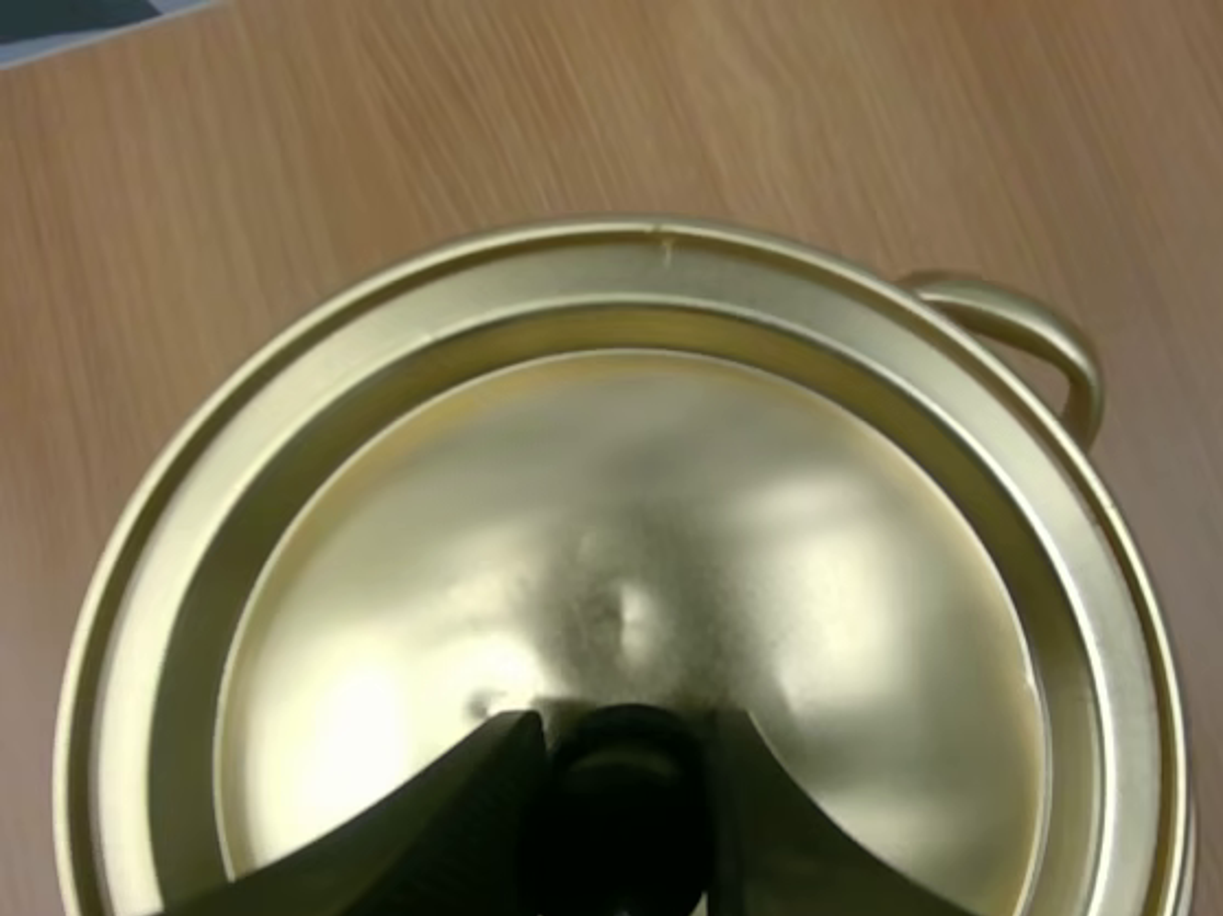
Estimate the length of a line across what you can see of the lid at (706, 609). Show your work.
Physical size ≈ 17.1 cm
Edge pixels: (109, 550), (1167, 655)
Size in pixels = √((1167 - 109)² + (655 - 550)²) = 1063 px
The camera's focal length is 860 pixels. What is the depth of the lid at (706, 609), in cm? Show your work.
Distance = focal length · physical size / size in pixels = 860 · 17.1 / 1063 = 13.8 cm
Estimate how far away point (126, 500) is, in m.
0.254
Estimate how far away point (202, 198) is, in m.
0.265
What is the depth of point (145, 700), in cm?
13.6
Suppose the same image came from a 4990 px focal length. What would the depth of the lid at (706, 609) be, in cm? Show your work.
Distance = focal length · physical size / size in pixels = 4990 · 17.1 / 1063 = 80.3 cm
